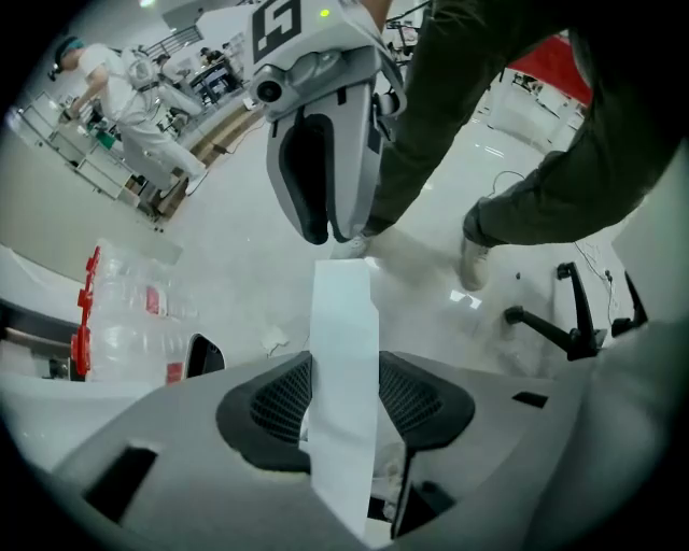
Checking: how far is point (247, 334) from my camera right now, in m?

0.519 m

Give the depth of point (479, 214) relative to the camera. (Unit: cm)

37.4 cm

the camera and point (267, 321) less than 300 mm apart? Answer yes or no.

No

